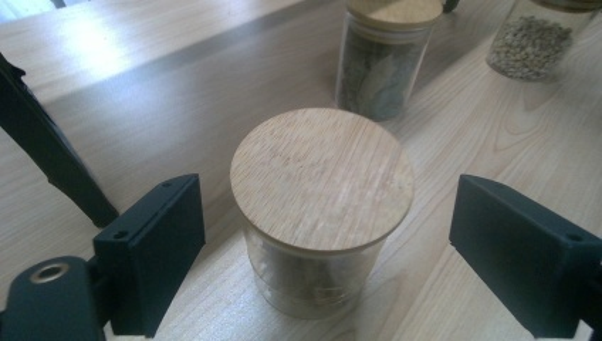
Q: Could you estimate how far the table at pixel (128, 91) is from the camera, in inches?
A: The camera is 11.0 inches from the table at pixel (128, 91).
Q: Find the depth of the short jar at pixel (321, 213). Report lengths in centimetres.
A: 10.1 centimetres or so.
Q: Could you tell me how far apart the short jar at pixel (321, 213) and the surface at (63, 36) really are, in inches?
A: The distance is about 15.7 inches.
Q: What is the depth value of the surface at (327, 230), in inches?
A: Estimated at 3.8 inches.
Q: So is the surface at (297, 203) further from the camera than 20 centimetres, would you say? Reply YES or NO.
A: NO
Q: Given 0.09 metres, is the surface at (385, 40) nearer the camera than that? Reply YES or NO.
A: NO
